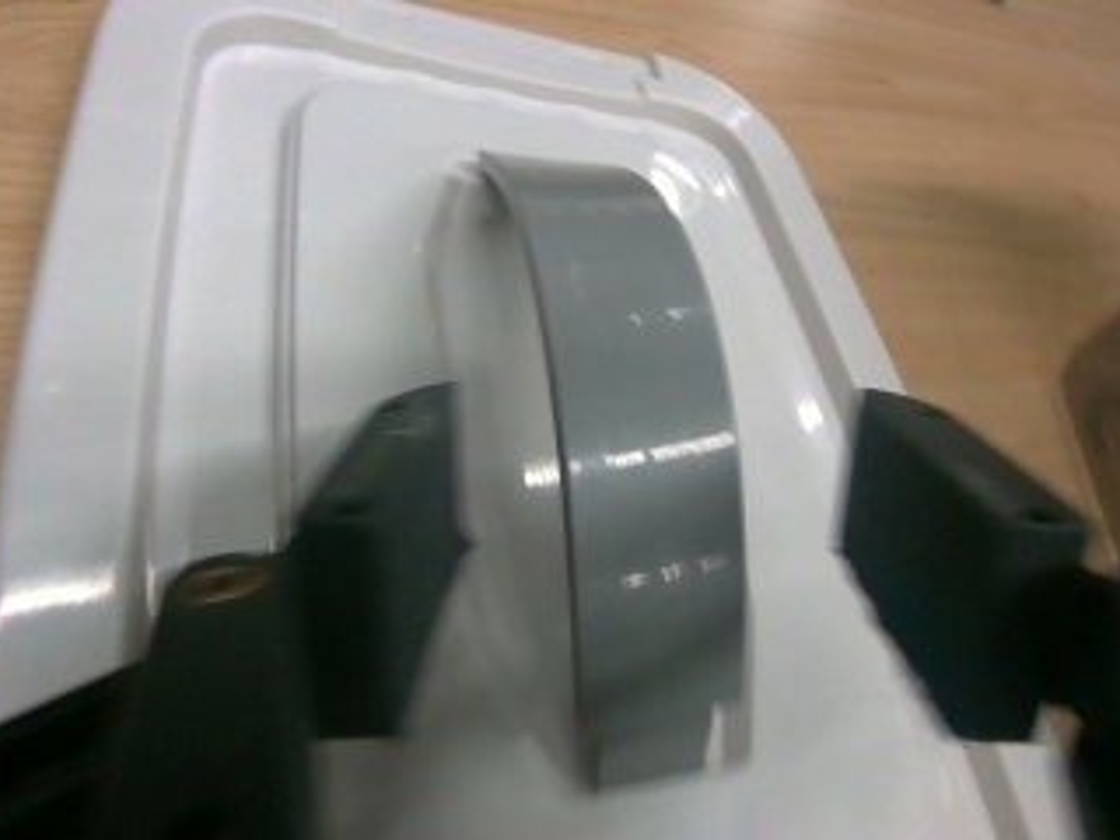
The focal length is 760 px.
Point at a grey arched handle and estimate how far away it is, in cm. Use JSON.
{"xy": [638, 463], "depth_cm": 10.2}
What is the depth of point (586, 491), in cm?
9.9
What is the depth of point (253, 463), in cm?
12.4
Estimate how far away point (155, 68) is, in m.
0.16
